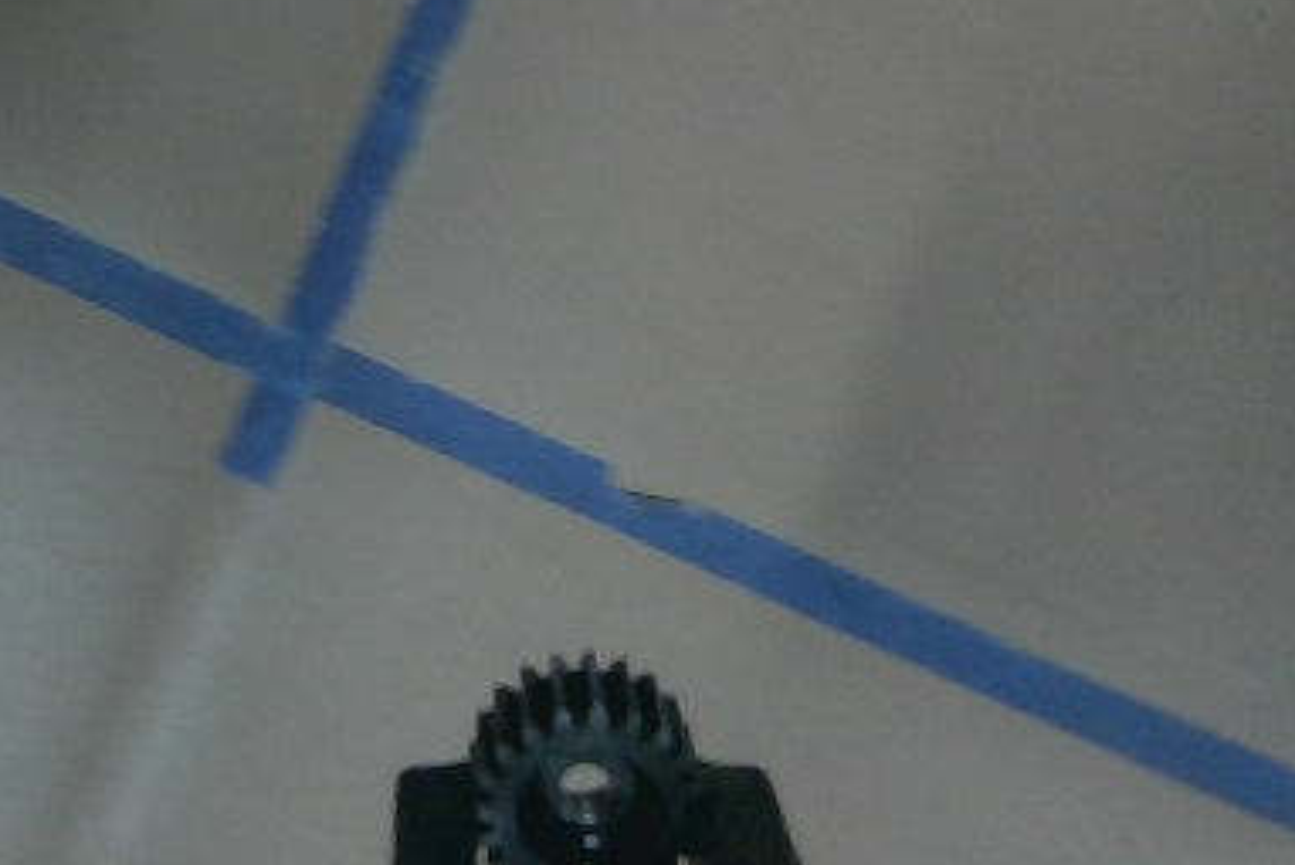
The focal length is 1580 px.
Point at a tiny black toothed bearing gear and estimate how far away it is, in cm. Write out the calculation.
Pixel: (581, 754)
Opposite edges: (471, 757), (686, 803)
Span in the image = √((686 − 471)² + (803 − 757)²) = 220 px
Real span ≈ 2.1 cm
Depth = focal length × real span / span in the image = 1580 × 2.1 / 220 = 15.1 cm
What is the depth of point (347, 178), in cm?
25.5
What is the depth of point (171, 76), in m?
0.254
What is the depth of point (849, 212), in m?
0.252
